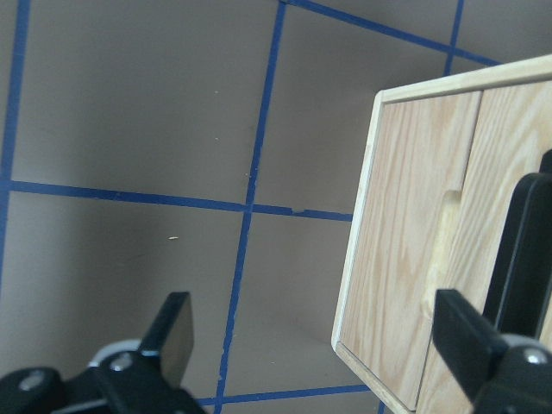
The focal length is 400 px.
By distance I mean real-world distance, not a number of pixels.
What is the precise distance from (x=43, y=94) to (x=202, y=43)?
0.159 meters

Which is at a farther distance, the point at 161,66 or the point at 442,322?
the point at 161,66

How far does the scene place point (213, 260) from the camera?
0.455m

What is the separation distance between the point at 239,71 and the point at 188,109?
68 millimetres

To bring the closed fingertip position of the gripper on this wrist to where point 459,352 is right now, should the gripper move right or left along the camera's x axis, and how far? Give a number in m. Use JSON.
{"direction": "right", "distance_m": 0.043}

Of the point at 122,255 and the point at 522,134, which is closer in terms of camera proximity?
the point at 522,134

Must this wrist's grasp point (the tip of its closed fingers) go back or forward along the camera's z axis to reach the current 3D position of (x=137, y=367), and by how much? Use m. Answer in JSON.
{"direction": "back", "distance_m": 0.061}

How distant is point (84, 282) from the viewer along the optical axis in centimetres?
41.2

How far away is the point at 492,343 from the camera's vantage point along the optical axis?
0.109 m

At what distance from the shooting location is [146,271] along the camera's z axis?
432 millimetres

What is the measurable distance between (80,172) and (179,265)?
0.138 meters

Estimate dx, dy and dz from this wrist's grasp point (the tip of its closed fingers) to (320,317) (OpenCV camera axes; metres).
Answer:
(0.036, 0.104, 0.355)

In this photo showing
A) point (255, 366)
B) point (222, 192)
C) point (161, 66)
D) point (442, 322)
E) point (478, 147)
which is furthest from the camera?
point (255, 366)

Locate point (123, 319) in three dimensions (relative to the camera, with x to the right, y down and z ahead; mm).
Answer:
(-171, 122, 432)

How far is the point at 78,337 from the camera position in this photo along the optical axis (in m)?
0.419

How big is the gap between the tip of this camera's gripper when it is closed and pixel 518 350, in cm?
7.3

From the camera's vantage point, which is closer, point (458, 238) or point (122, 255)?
point (458, 238)

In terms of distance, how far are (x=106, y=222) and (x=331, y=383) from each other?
13.85 inches

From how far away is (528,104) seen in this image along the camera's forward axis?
11.89 inches

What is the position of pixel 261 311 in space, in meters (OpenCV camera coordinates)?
(-0.026, 0.128, 0.485)

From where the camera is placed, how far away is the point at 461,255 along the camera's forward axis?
0.344 metres

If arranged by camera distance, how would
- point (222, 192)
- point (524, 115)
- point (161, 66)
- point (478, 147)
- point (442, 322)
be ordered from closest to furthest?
point (442, 322), point (524, 115), point (478, 147), point (161, 66), point (222, 192)

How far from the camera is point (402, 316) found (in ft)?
1.331

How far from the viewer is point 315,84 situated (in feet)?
1.515

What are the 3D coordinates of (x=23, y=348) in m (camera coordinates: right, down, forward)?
(-0.260, 0.144, 0.403)

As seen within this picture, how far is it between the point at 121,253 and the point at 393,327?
292 mm

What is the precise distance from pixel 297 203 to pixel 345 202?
0.063 metres
